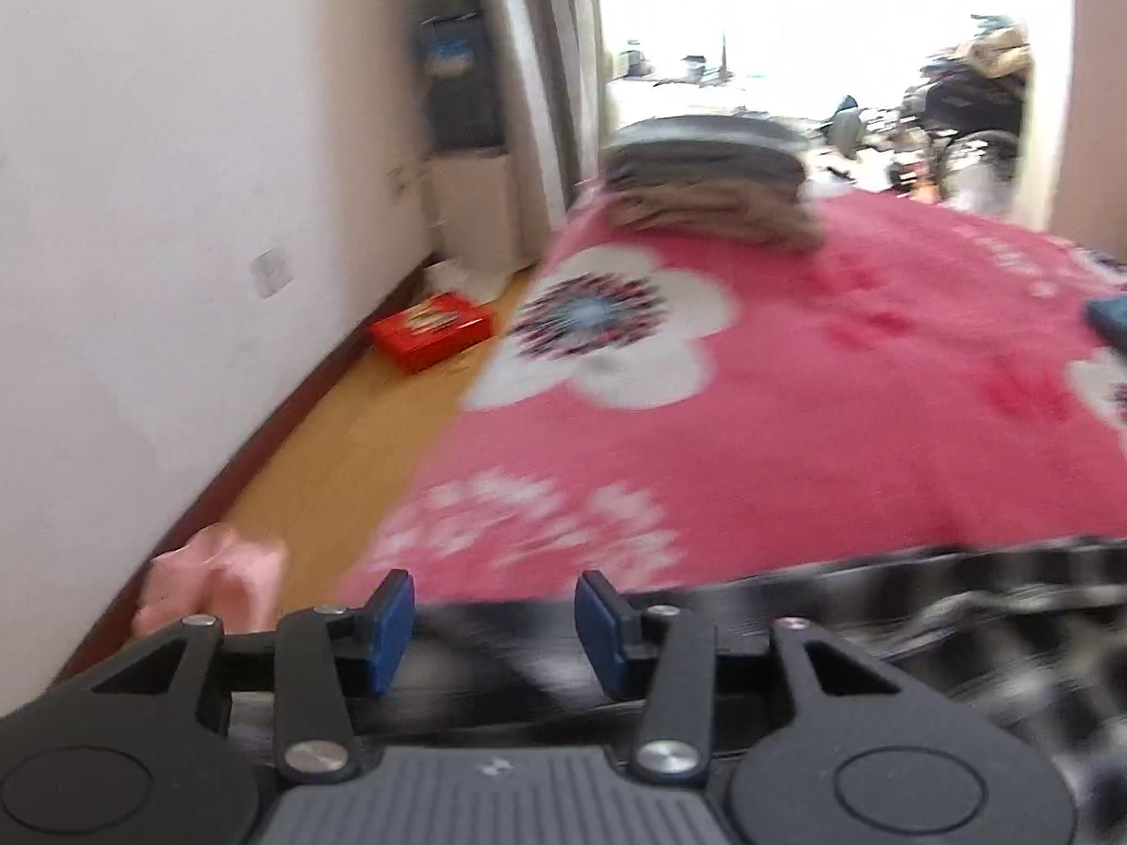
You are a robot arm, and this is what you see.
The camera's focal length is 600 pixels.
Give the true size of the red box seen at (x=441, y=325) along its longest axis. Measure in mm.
266 millimetres

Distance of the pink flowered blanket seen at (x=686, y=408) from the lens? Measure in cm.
37.1 centimetres

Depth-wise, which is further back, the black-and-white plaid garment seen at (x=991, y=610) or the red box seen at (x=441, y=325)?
the red box

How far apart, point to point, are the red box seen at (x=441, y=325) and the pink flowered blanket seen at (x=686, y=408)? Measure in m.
1.047 metres

